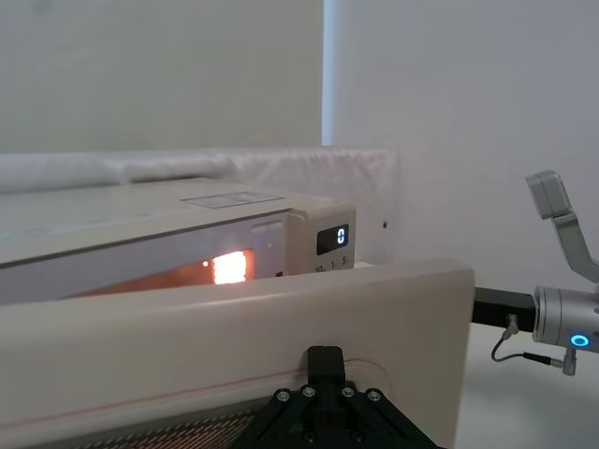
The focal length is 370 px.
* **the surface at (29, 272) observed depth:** 0.185 metres
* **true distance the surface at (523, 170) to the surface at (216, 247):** 0.740 metres
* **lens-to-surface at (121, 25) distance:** 0.551 metres
